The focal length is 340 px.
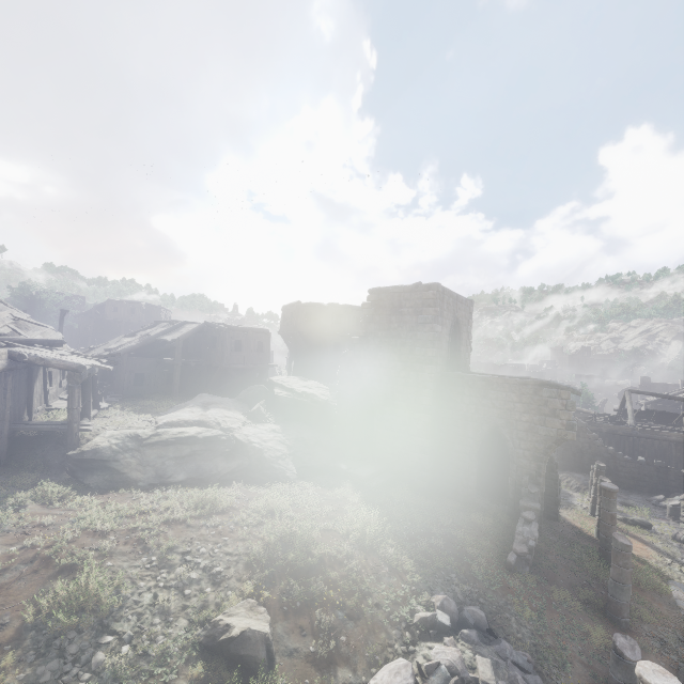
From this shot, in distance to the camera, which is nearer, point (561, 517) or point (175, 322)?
point (561, 517)

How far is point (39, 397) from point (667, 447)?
4454cm

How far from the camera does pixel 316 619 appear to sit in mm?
8242

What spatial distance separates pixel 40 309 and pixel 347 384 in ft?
197

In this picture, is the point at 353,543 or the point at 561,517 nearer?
the point at 353,543

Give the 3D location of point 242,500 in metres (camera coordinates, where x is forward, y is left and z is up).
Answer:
(12.93, 3.78, -6.00)

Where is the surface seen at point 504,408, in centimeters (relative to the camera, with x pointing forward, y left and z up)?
(1612, -768, -315)

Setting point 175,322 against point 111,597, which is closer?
point 111,597

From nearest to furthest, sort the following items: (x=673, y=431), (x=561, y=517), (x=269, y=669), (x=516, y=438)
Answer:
(x=269, y=669) → (x=516, y=438) → (x=561, y=517) → (x=673, y=431)

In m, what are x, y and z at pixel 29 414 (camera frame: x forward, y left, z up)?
(14.98, 13.69, -3.16)

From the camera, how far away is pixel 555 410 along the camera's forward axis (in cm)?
1492

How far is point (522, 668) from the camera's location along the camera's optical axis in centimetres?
823

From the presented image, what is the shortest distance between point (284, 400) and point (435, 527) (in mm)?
11131

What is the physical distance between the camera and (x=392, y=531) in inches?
484

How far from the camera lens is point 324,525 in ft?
39.0

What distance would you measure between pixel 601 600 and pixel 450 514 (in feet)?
17.5

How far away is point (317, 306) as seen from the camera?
34.8 metres

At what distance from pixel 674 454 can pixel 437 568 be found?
3049cm

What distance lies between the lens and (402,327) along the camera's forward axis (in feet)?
60.5

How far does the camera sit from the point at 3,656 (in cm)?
623

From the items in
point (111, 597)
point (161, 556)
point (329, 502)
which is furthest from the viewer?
point (329, 502)

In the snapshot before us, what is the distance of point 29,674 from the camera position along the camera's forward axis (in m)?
6.11

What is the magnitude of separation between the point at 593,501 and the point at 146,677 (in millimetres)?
22482
